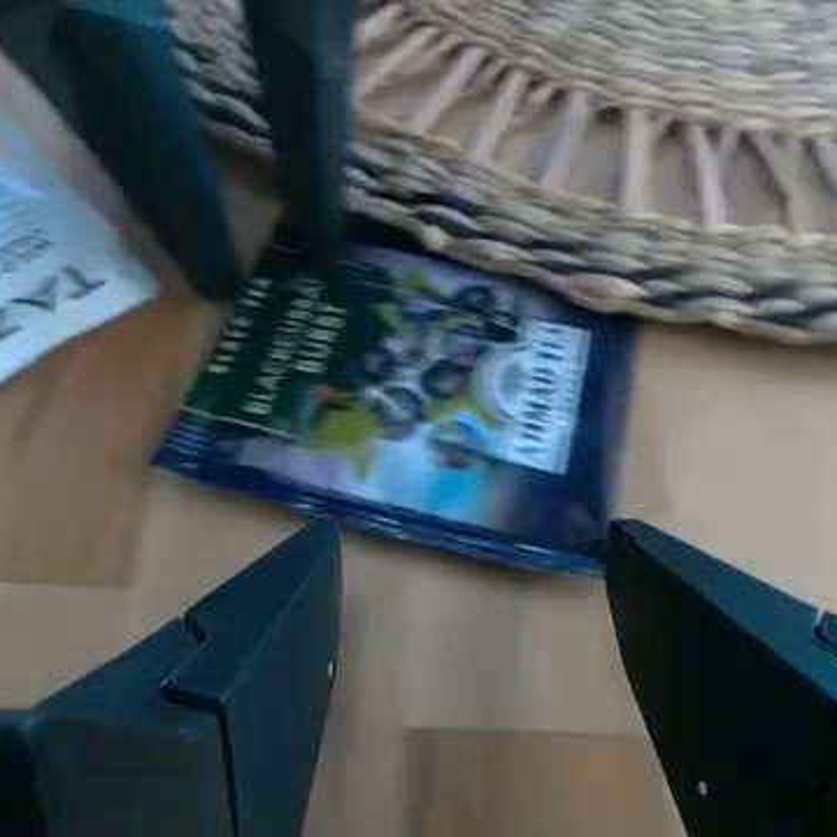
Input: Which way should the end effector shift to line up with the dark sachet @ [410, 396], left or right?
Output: Left
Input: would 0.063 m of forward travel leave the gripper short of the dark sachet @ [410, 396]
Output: Nope
